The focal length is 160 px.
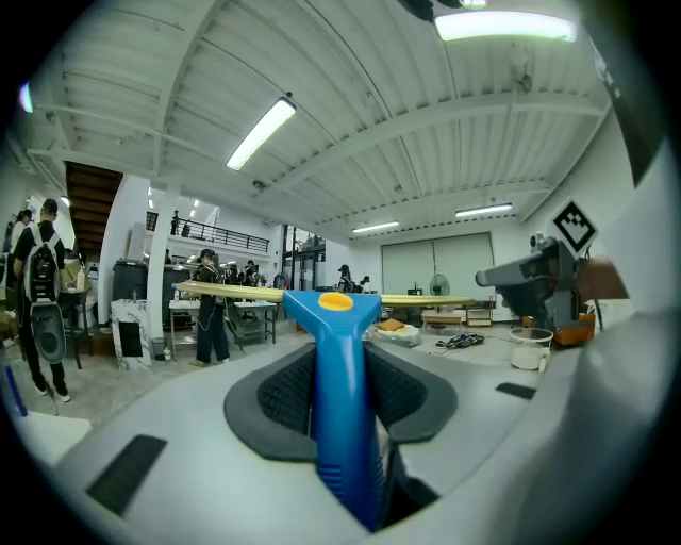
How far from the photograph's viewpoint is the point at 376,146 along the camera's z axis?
175.9cm

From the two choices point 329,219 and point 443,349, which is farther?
point 329,219

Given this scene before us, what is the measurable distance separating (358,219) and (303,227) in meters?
1.386

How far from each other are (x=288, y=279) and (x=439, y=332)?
18.182 ft

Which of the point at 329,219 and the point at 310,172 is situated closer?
the point at 310,172

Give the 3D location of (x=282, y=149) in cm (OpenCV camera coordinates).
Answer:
(-75.0, -157.2, 177.0)

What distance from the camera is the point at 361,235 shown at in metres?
5.461

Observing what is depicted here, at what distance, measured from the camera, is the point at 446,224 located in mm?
4236

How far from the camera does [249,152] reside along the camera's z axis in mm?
1399

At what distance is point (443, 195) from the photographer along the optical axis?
2.654 meters

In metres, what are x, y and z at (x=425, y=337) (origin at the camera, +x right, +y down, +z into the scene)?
(1.854, 1.508, 3.076)

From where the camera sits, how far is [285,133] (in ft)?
4.992

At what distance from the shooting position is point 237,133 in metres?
1.386

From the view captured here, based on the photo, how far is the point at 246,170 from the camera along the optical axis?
2.085 metres

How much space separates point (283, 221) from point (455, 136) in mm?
3564

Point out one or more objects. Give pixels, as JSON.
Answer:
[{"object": "blue handle", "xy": [338, 405]}]

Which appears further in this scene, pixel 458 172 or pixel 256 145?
pixel 458 172

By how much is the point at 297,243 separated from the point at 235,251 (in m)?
2.679
